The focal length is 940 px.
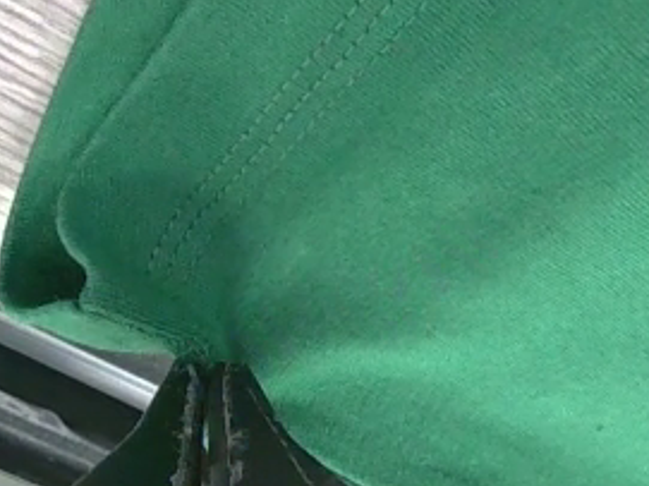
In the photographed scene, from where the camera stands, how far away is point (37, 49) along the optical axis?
0.412ft

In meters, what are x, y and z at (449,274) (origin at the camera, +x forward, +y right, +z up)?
(0.145, 0.019, -0.005)

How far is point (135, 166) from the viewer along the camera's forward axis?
0.133m

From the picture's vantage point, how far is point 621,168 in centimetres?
13.1

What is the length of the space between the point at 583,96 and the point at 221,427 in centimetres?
6.2

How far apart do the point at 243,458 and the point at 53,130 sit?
0.180 feet

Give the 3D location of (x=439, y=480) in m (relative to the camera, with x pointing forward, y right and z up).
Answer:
(0.188, 0.022, -0.047)

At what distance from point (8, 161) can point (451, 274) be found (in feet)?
0.229

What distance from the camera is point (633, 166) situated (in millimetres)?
130

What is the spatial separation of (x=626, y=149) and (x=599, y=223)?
13 mm

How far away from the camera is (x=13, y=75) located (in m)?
0.129

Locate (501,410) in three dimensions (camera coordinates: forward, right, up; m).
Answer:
(0.171, 0.031, -0.030)

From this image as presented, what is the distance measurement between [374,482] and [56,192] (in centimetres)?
9.0

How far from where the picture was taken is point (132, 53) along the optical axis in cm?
12.1

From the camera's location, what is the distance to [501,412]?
0.172 m

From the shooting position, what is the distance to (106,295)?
14.6 centimetres

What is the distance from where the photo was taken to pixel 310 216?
14.0 cm

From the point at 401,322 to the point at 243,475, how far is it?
0.061 meters
